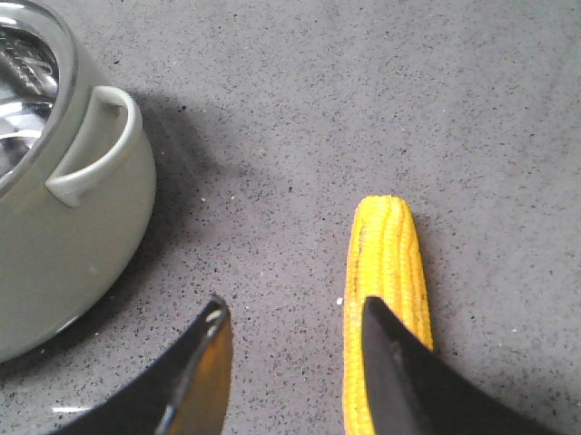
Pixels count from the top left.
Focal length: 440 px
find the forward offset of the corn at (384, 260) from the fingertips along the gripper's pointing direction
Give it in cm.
13.9 cm from the fingertips.
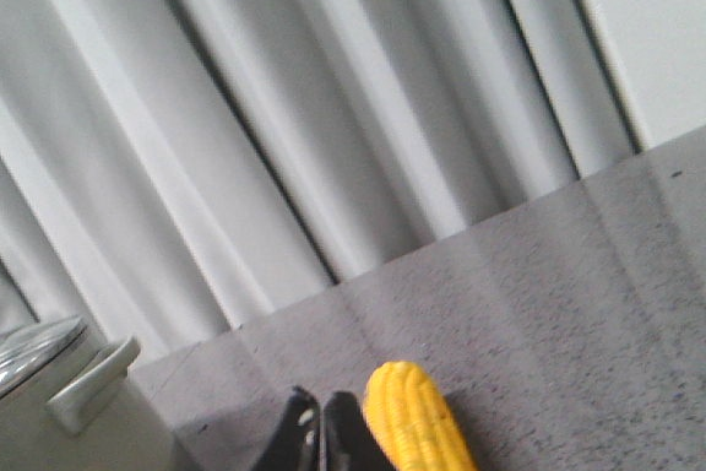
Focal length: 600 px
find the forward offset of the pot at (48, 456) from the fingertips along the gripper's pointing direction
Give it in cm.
17.1 cm from the fingertips.
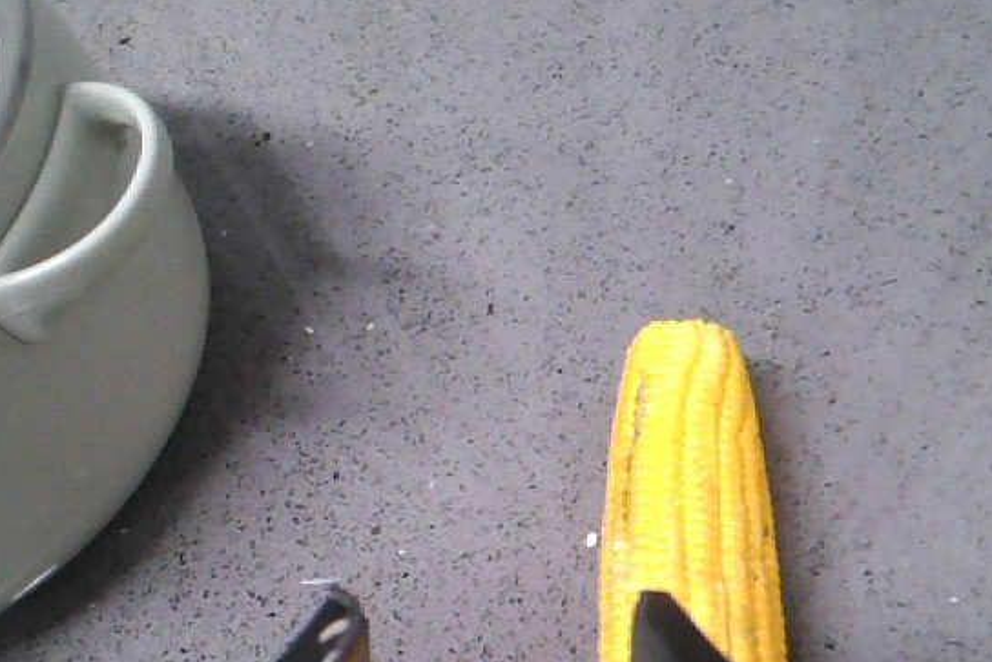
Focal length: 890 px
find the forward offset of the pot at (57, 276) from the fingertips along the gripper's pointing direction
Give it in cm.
12.4 cm from the fingertips.
